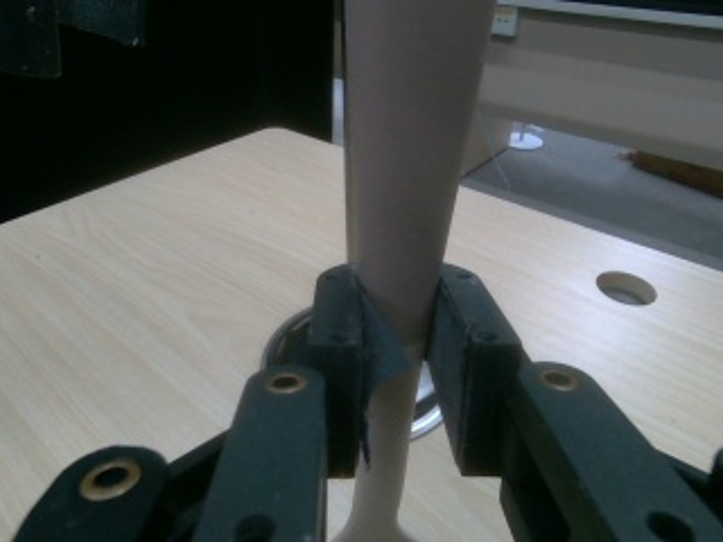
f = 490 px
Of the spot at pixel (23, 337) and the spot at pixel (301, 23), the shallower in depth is the spot at pixel (23, 337).
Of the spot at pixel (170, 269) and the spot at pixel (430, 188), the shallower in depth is the spot at pixel (430, 188).
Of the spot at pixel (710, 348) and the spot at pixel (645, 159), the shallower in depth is the spot at pixel (710, 348).
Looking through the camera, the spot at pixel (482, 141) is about 87 in away.
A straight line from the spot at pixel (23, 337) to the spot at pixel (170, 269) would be 5 in long.
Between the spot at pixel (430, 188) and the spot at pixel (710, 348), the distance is 16 in.
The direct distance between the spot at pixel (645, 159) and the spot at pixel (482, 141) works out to 31 in.
